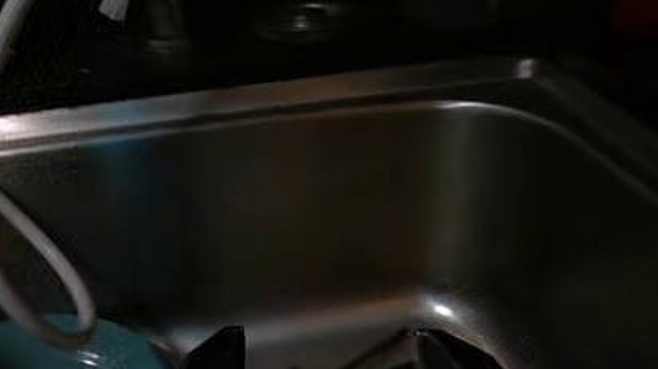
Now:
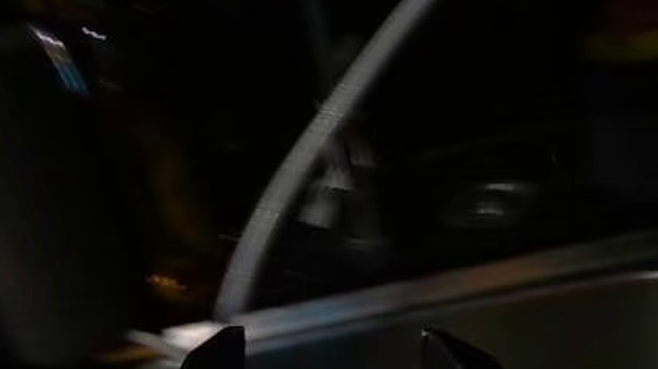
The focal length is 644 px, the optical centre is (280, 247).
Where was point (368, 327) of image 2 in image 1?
[161, 134]
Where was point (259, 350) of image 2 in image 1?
[37, 149]
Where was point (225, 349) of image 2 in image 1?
on the gripper
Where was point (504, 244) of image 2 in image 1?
[311, 60]
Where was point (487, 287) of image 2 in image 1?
[289, 103]
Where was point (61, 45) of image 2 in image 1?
out of view
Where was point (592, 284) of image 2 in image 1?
[390, 108]
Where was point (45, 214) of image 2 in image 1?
out of view
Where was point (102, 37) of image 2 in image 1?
out of view
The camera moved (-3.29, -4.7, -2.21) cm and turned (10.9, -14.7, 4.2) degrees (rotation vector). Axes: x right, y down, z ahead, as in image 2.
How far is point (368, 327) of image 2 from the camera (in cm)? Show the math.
Same point in image 1: (161, 134)
Lens distortion: small
Without the rotation = (161, 134) rotated by (-10.9, 14.7, -4.2) degrees = (325, 262)
Parallax in y = 262 − 327 = -65 px
Pixels from centre = 262 − 247 = 15 px
Depth = (focal length × move down − pixels from centre × move ahead) / parallax = (644 × (-4.7) − 15 × (-2.21)) / (-65) = (-3026.8 − (-33.15)) / (-65) = -2993.65 / (-65) = 46.1 cm
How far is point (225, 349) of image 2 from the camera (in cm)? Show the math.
Same point in image 1: it moves with the camera, so can't triangulate
Depth by eye ≈ 9.9 cm
